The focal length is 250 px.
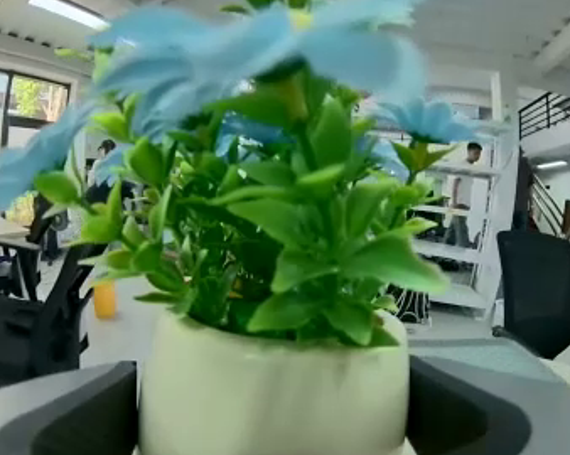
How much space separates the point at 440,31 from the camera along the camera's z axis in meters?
2.06

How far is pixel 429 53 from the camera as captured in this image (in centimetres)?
238.3

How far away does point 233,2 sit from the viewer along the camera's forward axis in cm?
196.6

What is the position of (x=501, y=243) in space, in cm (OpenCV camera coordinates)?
(78.2, 5.4, 76.7)

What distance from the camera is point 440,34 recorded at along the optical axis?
210.8cm

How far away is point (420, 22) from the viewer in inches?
79.11

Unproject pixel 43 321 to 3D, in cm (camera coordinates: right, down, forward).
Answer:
(-75.7, 29.4, 57.2)

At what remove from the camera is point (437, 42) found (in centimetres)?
227.5

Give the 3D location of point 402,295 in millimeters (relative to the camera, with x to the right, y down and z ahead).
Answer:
(1007, 579, 2038)

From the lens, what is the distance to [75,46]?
2.30 metres

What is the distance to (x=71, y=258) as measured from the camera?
0.64m

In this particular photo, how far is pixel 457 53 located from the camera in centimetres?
226.9
